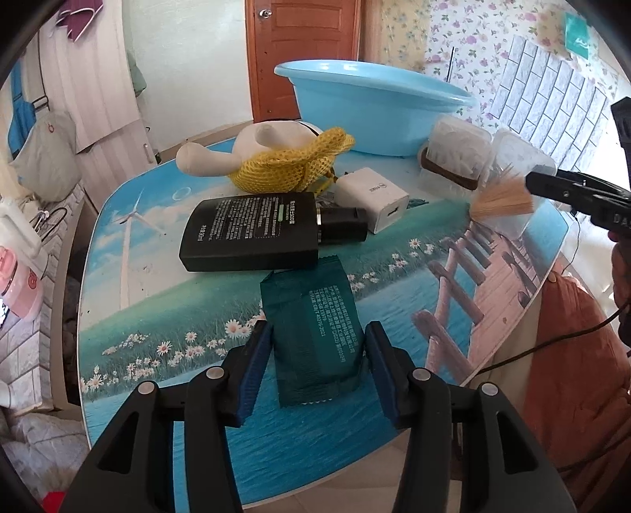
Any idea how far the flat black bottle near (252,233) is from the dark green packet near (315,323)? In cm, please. 6.5
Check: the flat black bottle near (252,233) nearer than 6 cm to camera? no
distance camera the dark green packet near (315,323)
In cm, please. 12.4
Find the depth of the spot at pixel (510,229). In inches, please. 6.9
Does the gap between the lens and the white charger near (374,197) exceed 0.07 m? yes
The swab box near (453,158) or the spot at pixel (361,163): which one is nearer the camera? swab box near (453,158)
